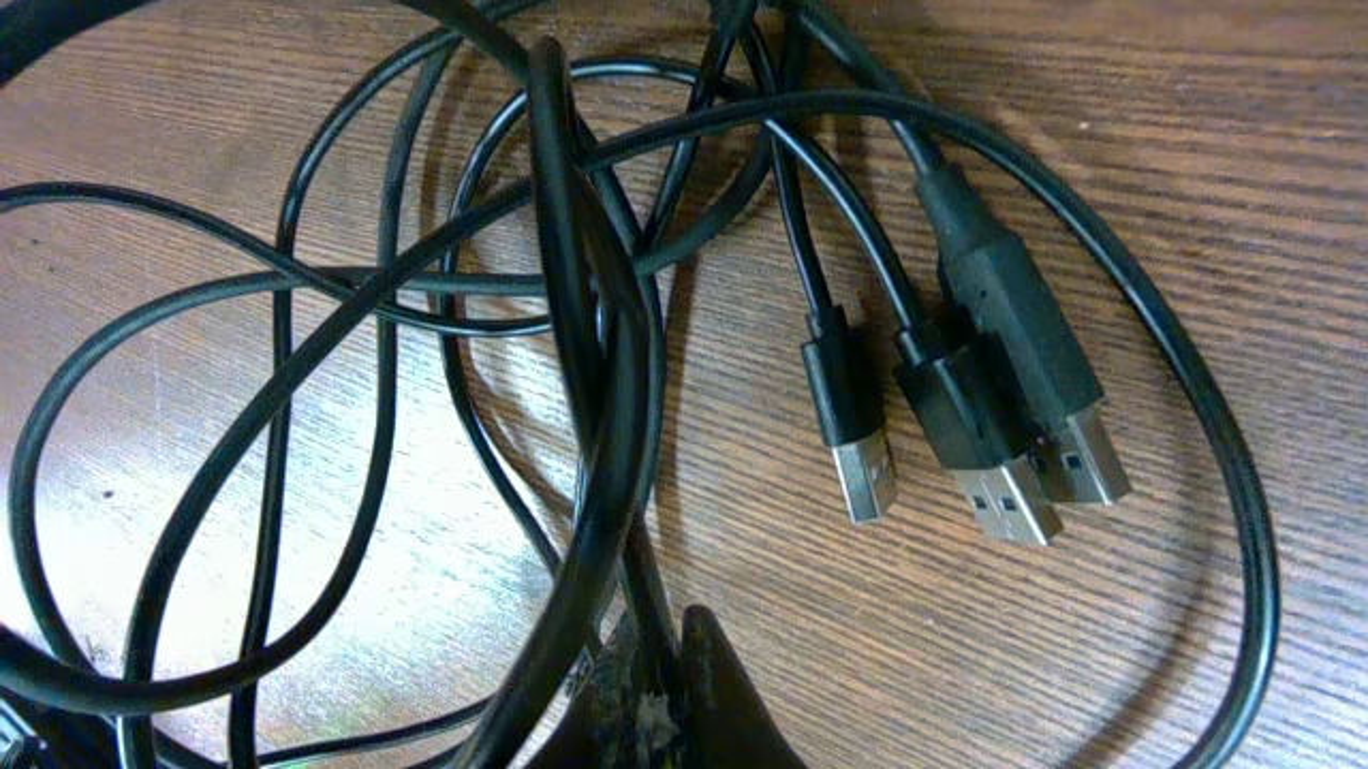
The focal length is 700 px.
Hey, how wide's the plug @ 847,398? 0.010 metres
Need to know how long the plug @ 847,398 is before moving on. 0.034 metres
